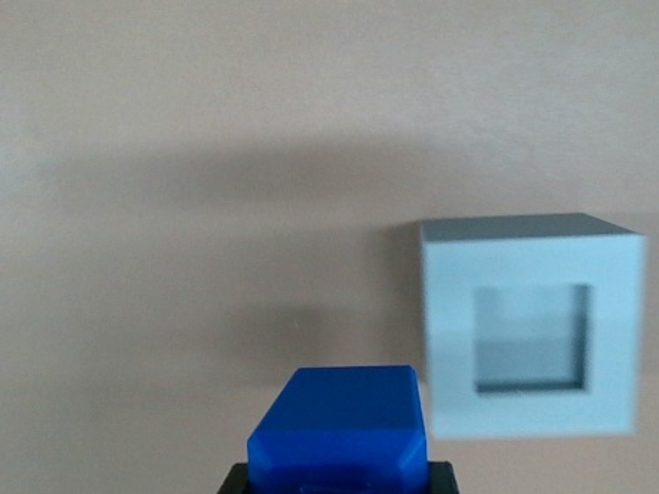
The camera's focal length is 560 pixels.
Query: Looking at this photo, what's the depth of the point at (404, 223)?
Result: Estimated at 307 mm.
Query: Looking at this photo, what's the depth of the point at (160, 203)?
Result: Estimated at 323 mm.
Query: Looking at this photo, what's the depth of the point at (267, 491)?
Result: Estimated at 133 mm.
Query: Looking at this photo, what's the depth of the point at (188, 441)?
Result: Estimated at 343 mm.
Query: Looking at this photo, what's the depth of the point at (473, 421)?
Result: Estimated at 239 mm.
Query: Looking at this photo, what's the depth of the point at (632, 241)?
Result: Estimated at 217 mm.
